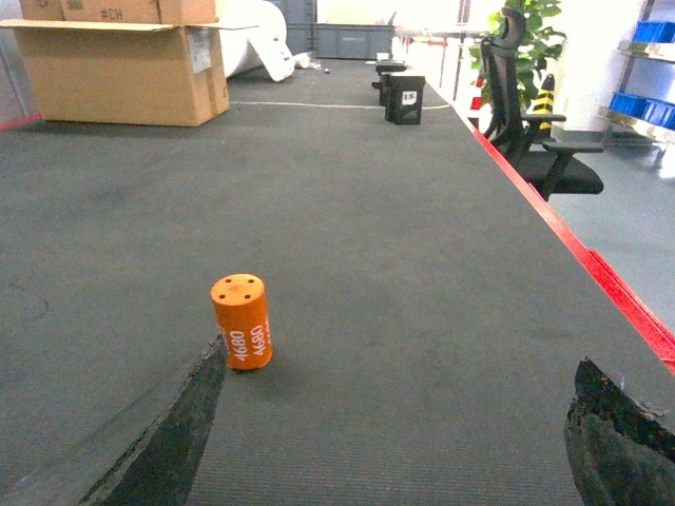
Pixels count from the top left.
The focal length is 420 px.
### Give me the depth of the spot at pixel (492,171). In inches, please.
35.2 in

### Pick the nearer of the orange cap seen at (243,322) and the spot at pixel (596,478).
The spot at pixel (596,478)

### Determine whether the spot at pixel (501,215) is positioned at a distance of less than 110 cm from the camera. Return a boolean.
True

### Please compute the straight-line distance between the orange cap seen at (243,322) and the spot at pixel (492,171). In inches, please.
28.1 in

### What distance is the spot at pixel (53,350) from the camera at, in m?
0.404 m

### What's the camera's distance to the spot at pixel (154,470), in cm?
7.1 cm

